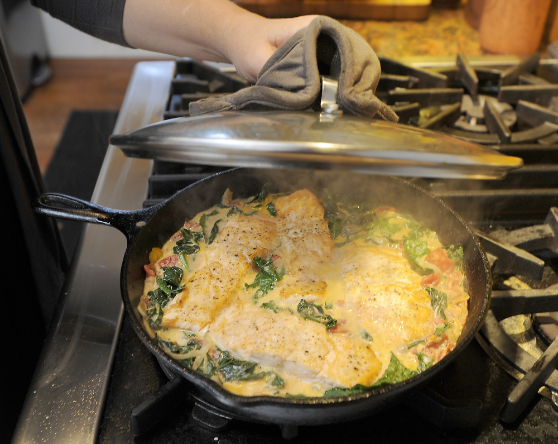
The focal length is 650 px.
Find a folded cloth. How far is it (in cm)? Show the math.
Position in the image: (306, 72)
Edge pixels: (191, 103), (378, 61)
Size in pixels = √((378 - 191)² + (103 - 61)²) = 192 px
Actual size ≈ 15.1 cm
Depth = focal length × actual size / size in pixels = 650 × 15.1 / 192 = 51.1 cm
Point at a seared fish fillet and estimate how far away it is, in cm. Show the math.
Position in the image: (295, 345)
Edge pixels: (213, 322), (379, 371)
Size in pixels = √((379 - 213)² + (371 - 322)²) = 173 px
Actual size ≈ 13.9 cm
Depth = focal length × actual size / size in pixels = 650 × 13.9 / 173 = 52.2 cm
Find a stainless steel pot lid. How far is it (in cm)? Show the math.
Position in the image: (313, 144)
Edge pixels: (112, 135), (520, 161)
Size in pixels = √((520 - 112)² + (161 - 135)²) = 409 px
Actual size ≈ 28.6 cm
Depth = focal length × actual size / size in pixels = 650 × 28.6 / 409 = 45.5 cm
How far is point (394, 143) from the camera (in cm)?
45.3
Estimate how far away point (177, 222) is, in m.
0.654
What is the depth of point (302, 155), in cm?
45.0
